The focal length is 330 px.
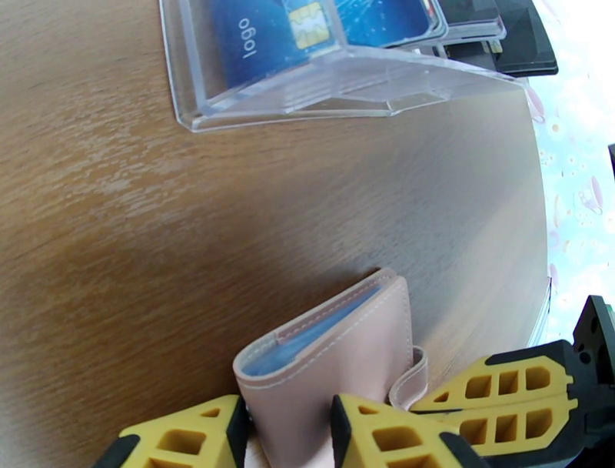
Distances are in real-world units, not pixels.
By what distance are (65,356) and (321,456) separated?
0.08m

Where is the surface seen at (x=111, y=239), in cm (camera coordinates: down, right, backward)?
(-0.1, -4.3, -6.8)

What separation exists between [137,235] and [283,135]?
5.2 centimetres

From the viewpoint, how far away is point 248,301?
3.55 inches

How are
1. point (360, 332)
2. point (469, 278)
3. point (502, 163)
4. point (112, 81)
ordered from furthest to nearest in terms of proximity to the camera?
point (502, 163) > point (469, 278) > point (360, 332) > point (112, 81)

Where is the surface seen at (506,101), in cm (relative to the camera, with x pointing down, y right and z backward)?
(-13.8, 21.2, -24.1)

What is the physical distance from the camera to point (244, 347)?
0.09m

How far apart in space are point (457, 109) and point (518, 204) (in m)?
0.14

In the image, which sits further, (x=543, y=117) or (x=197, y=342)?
(x=543, y=117)

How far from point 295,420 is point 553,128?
55.6 centimetres

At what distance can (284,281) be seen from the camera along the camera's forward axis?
9.7 cm

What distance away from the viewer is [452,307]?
161 millimetres

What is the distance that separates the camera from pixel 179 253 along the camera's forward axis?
0.08 meters

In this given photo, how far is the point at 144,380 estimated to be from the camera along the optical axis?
0.07 m

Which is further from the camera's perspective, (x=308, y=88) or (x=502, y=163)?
(x=502, y=163)

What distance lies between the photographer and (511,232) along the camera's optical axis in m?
0.23

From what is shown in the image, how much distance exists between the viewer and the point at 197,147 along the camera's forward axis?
80mm
